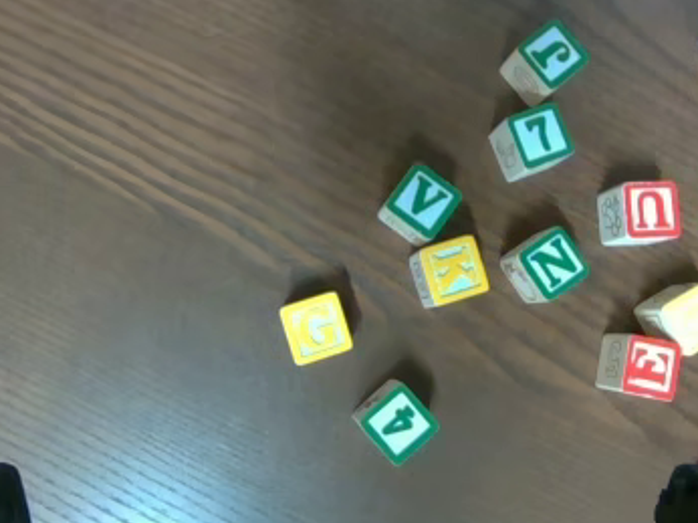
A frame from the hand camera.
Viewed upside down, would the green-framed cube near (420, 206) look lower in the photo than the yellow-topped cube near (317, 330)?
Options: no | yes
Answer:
yes
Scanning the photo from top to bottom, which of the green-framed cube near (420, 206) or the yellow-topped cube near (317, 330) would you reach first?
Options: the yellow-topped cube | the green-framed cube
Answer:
the green-framed cube
